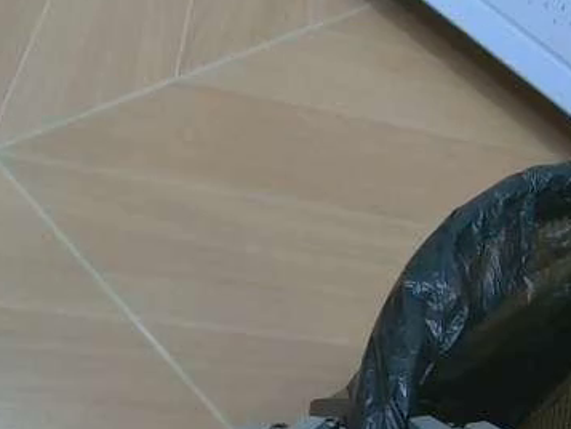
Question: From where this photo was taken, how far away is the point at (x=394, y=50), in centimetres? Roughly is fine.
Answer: 75 centimetres

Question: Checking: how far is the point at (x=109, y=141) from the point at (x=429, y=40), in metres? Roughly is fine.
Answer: 0.42 metres

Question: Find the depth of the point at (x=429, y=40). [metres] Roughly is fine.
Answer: 0.78 metres

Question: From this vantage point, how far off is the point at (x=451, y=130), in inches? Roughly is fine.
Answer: 27 inches

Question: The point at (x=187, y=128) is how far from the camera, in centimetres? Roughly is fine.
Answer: 60 centimetres

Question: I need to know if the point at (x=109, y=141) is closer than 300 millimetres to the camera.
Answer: No

